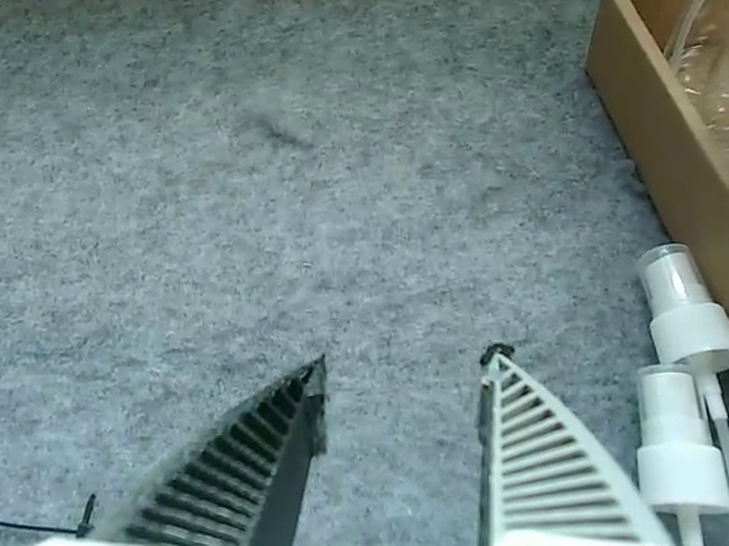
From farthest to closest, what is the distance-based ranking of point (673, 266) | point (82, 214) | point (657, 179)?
1. point (82, 214)
2. point (657, 179)
3. point (673, 266)

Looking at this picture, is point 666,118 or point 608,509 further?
point 666,118

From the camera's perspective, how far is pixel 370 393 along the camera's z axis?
20.3 centimetres

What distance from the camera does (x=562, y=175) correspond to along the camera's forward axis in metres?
0.242

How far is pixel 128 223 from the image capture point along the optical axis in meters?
0.244

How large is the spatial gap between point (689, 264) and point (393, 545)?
13.2cm

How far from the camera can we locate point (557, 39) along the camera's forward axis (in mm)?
278

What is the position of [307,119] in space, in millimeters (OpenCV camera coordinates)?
(-25, -67, 264)

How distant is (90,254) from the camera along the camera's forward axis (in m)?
0.237

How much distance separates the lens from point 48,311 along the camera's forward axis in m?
0.226

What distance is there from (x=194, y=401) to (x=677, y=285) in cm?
16.5

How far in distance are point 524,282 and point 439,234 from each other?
3.6cm

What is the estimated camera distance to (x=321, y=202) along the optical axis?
0.243 m

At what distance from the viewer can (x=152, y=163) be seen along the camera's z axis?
258 millimetres

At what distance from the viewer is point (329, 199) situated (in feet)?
0.797

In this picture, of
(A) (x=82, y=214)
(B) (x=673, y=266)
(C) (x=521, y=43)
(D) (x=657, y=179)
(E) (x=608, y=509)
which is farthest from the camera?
(C) (x=521, y=43)

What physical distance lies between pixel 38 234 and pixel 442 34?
0.651 ft

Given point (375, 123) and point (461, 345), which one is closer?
point (461, 345)

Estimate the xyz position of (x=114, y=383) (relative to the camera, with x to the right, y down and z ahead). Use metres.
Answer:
(-0.089, 0.039, 0.210)

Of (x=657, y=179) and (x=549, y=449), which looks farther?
(x=657, y=179)

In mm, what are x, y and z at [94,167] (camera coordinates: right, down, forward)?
(-117, -46, 259)

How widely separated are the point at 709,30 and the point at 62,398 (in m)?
0.292

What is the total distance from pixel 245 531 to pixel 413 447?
0.114 meters
